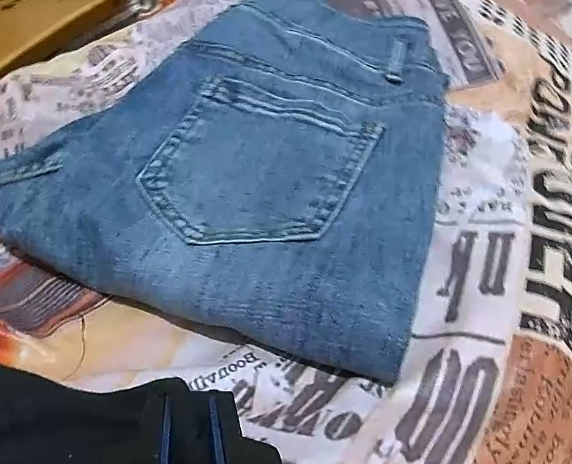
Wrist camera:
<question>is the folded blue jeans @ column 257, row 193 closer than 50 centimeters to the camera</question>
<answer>yes</answer>
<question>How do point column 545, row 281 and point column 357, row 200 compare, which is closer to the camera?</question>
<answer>point column 545, row 281</answer>
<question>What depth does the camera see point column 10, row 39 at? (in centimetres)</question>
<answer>42.5</answer>
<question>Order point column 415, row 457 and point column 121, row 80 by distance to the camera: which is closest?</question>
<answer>point column 415, row 457</answer>
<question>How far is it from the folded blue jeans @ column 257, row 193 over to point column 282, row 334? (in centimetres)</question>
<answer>8.3</answer>
